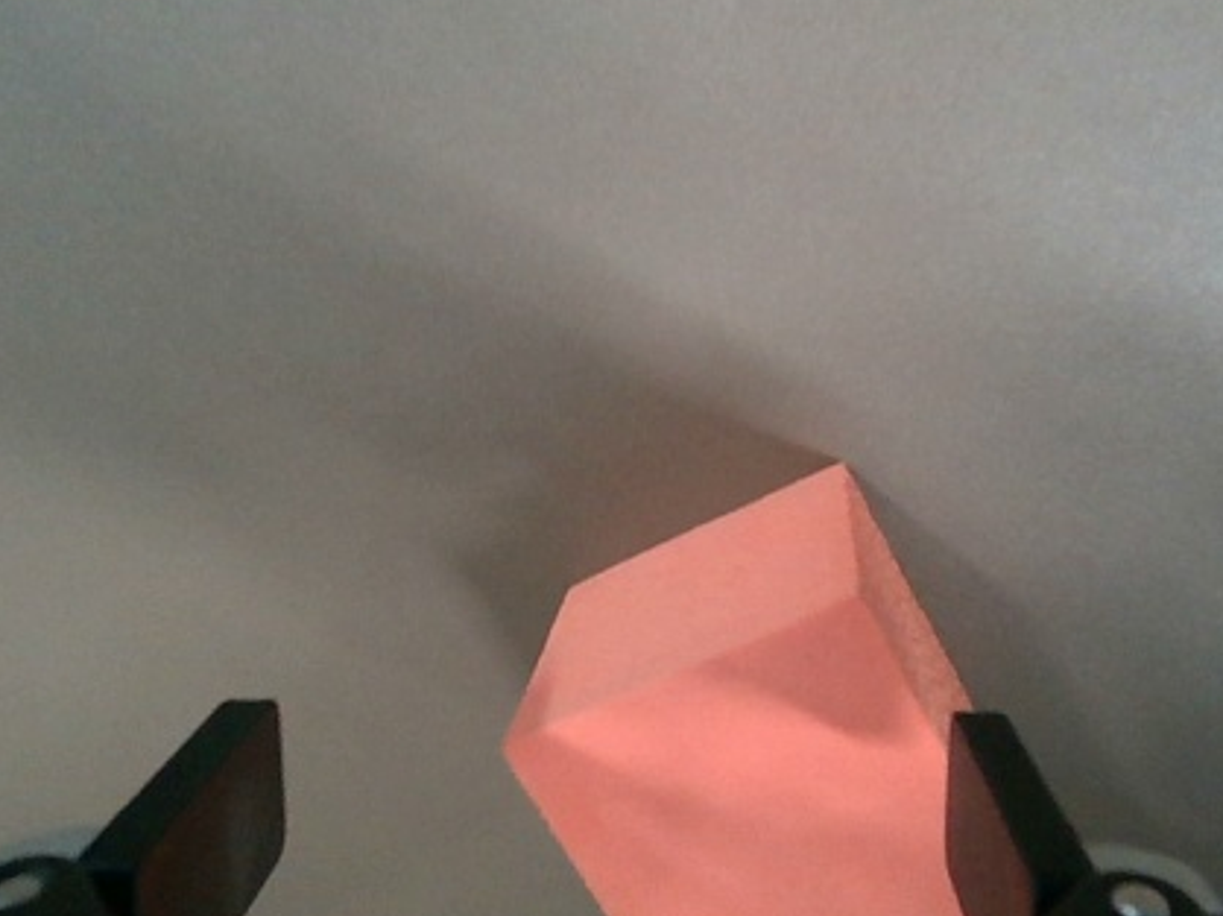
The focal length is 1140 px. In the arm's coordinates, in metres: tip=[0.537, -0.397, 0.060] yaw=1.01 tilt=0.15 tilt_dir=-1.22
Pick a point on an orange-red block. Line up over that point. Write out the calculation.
Orange-red block: pixel (753, 782)
Where the gripper would land: (624, 741)
Offset right in the picture ≈ 0.019 m
Offset up in the picture ≈ -0.006 m
Picture right, in the arm's axes = (cos(yaw), sin(yaw)) = (cos(1.01), sin(1.01)) = (0.532, 0.847)
Picture up, in the arm's axes = (-sin(yaw), cos(yaw)) = (-0.847, 0.532)
Move = offset right × picture right + offset up × picture up = 0.019 × (0.532, 0.847) + (-0.006) × (-0.847, 0.532) = (0.015, 0.013) m
Target = tip + move = (0.537, -0.397) + (0.015, 0.013) = (0.552, -0.384) m
Length of the move = √(0.015² + 0.013²) = 0.01985 m
Lined up already (within 0.02 m)? 0.01985 < 0.02, so yes
